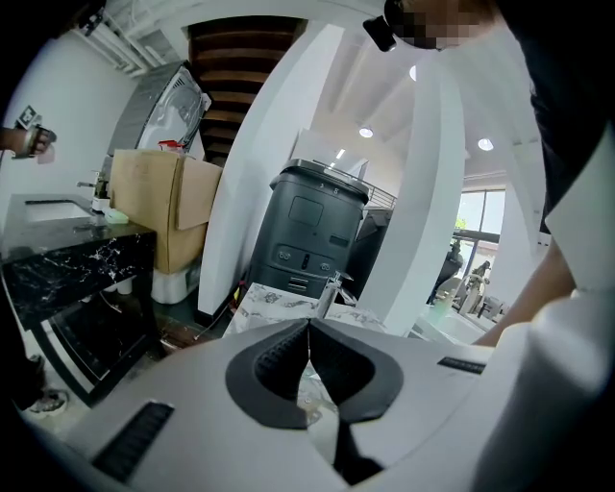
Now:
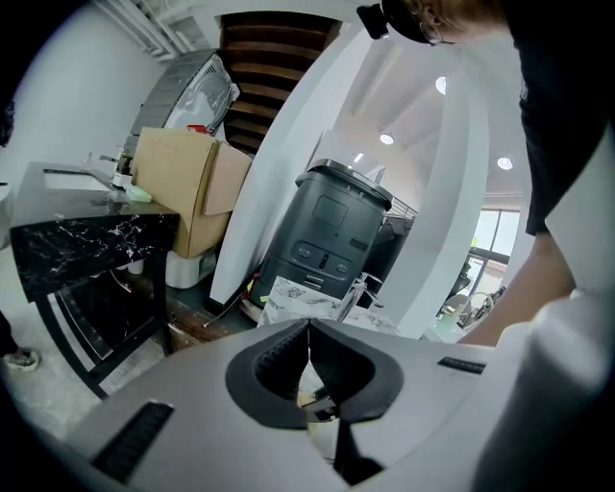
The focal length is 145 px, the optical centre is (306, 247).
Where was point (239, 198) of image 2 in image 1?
[213, 208]
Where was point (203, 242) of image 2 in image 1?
[182, 256]
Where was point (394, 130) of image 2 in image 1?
[373, 123]
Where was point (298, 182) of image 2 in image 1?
[272, 185]
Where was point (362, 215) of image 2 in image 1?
[339, 211]
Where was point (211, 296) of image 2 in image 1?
[199, 308]
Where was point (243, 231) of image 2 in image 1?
[221, 240]
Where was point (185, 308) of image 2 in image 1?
[176, 323]
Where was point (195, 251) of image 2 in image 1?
[175, 266]
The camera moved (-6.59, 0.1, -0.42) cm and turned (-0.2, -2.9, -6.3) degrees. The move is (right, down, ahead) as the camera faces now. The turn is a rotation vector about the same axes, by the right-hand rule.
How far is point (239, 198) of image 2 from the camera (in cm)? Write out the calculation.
Same point in image 1: (213, 208)
Lens distortion: too large to triangulate
Estimated depth ≈ 61.2 cm
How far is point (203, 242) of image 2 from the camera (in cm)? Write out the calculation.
Same point in image 1: (182, 256)
Lens distortion: too large to triangulate
Estimated depth ≈ 54.1 cm
